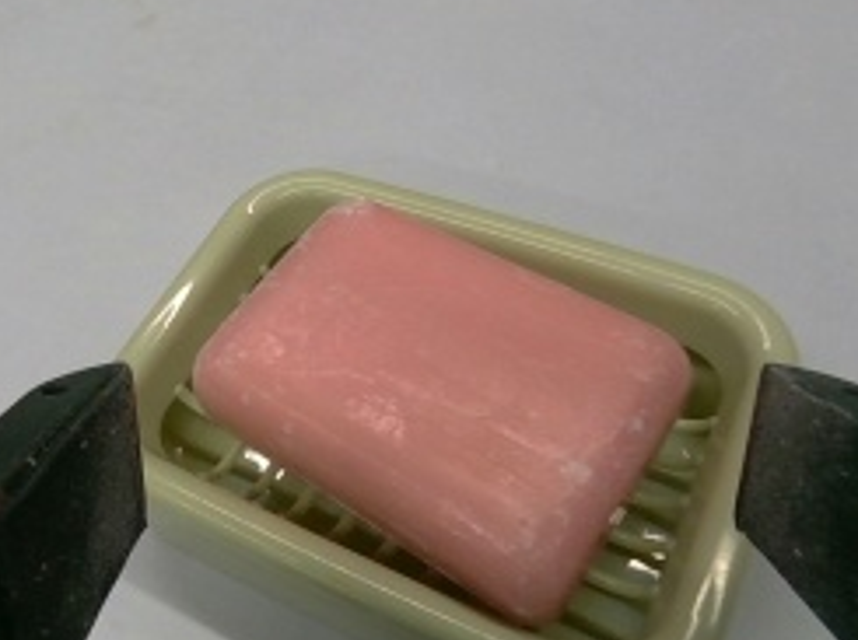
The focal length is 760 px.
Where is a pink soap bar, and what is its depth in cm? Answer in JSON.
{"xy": [436, 382], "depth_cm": 12.6}
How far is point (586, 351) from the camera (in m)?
0.125
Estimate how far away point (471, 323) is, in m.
0.131
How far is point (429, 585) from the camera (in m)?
0.125
